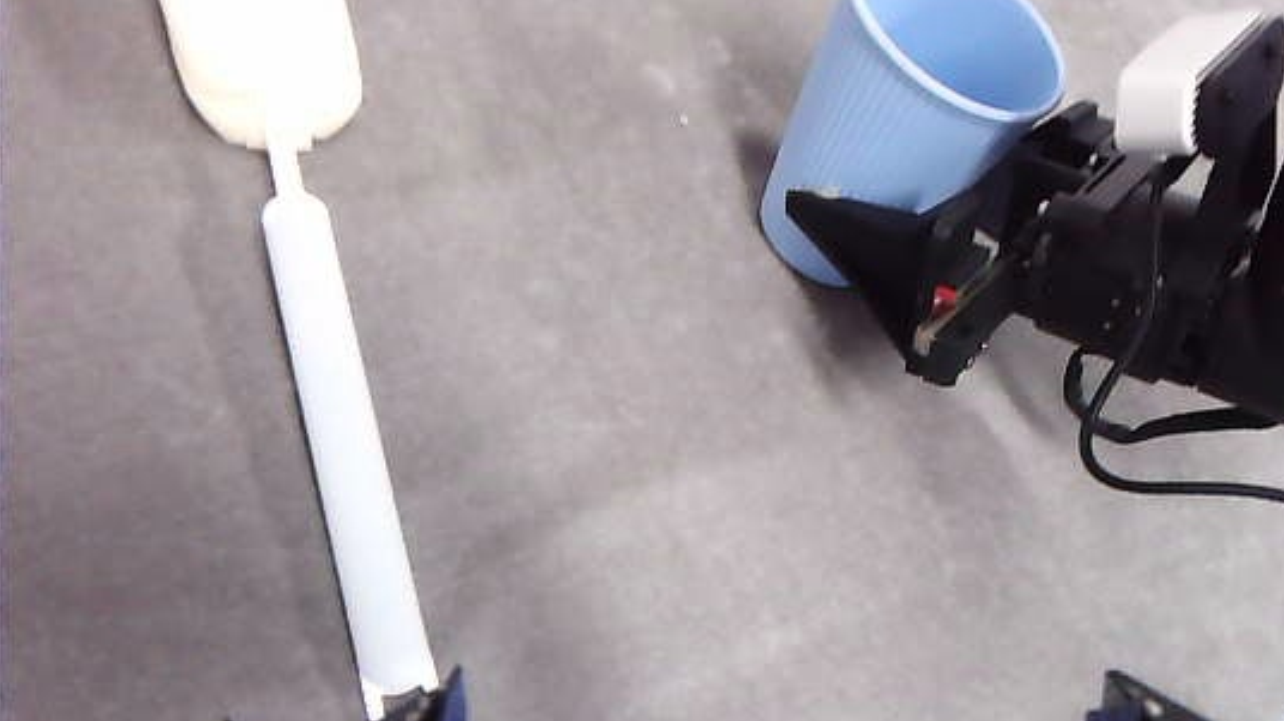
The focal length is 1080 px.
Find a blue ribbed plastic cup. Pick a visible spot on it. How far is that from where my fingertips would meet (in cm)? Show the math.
Where the fingertips would meet: at (781, 712), depth ≈ 13.3 cm
Blue ribbed plastic cup: at (889, 94), depth ≈ 34.3 cm
Forward = object depth − fingertip depth = 34.3 − 13.3 = 21.0 cm
Right of the fingertips ≈ 3.4 cm
Down from the fingertips ≈ -15.2 cm
Straight-line distance = √(forward² + right² + down²) = √(21.0² + 3.4² + (-15.2)²) = 26.1 cm
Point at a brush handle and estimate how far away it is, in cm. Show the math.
Pixel: (372, 564)
Edge pixels: (311, 459), (381, 444)
Apparent size = √((381 − 311)² + (459 − 444)²) = 72 px
Actual size ≈ 1.9 cm
Depth = focal length × actual size ÷ apparent size = 1080 × 1.9 ÷ 72 = 28.5 cm
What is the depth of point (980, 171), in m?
0.369
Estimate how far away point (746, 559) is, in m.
0.364
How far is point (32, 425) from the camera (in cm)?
29.1
